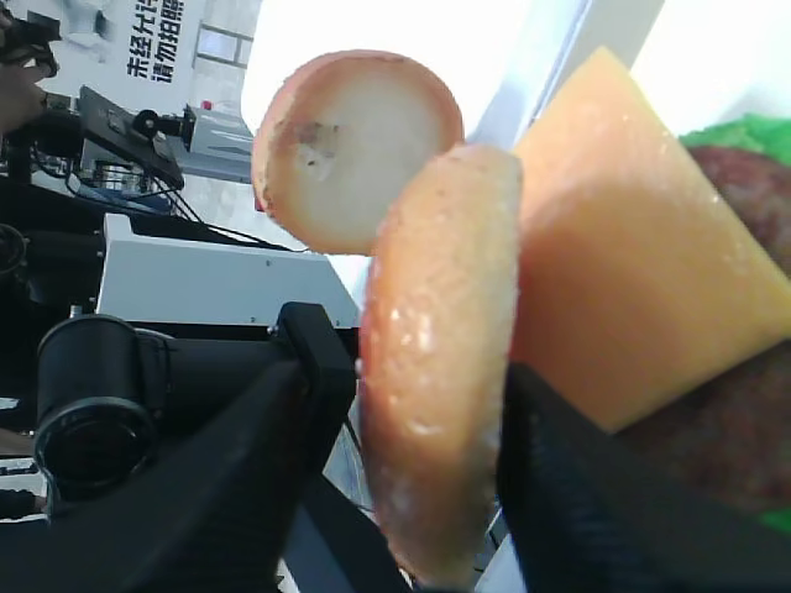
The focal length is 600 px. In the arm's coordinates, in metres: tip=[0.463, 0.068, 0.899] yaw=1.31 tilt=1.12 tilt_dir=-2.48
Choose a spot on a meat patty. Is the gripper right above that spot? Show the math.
Meat patty: at (721, 439)
Going straight down, the gripper lands at: (593, 402)
Offset right in the picture ~ 0.026 m
Offset up in the picture ~ -0.008 m
Picture right, in the arm's axes = (cos(yaw), sin(yaw)) = (cos(1.31), sin(1.31)) = (0.258, 0.966)
Picture up, in the arm's axes = (-sin(yaw), cos(yaw)) = (-0.966, 0.258)
Move = offset right * picture right + offset up * picture up = 0.026 * (0.258, 0.966) + (-0.008) * (-0.966, 0.258) = (0.014, 0.023) m
Target = tip + move = (0.463, 0.068) + (0.014, 0.023) = (0.477, 0.091) m
Length of the move = sqrt(0.014**2 + 0.023**2) = 0.027 m
Lined up (within 0.02 m)? 0.027 >= 0.02, so no
